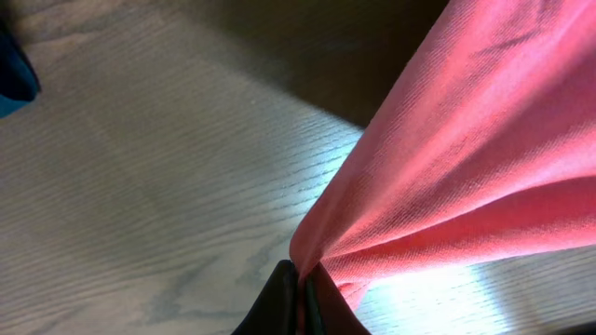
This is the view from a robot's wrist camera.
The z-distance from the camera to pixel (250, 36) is 7.5 in.
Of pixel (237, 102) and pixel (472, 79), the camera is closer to pixel (472, 79).
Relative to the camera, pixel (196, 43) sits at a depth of 7.6 in.
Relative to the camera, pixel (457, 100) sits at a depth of 7.0 in.
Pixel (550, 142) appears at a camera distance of 7.4 in.
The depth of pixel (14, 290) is 10.8 in.
